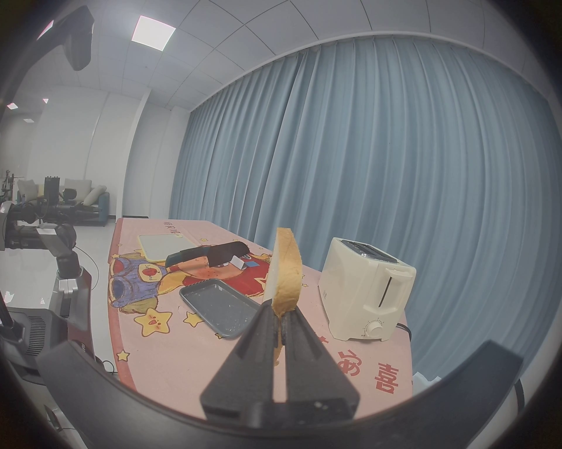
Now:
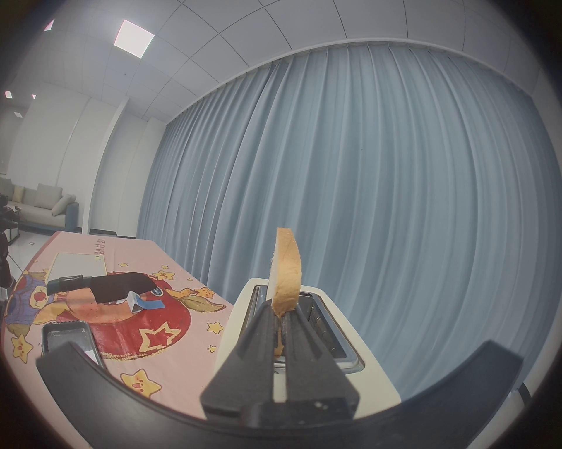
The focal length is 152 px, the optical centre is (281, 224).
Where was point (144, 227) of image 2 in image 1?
[178, 211]
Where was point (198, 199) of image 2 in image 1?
[238, 183]
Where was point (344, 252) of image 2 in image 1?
[374, 228]
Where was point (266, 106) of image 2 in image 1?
[300, 97]
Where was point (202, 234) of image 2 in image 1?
[245, 214]
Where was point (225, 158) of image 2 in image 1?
[263, 145]
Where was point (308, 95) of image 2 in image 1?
[341, 89]
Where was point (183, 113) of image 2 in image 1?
[207, 100]
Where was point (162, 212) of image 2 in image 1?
[197, 196]
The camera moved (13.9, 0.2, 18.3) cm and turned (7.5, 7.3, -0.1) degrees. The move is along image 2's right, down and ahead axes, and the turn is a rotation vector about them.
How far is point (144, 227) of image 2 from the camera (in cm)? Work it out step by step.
In image 1: (178, 211)
Lens distortion: too large to triangulate
Depth by eye: about 220.5 cm
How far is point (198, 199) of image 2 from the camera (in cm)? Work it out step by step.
In image 1: (238, 183)
Lens distortion: too large to triangulate
Depth by eye: about 130.2 cm
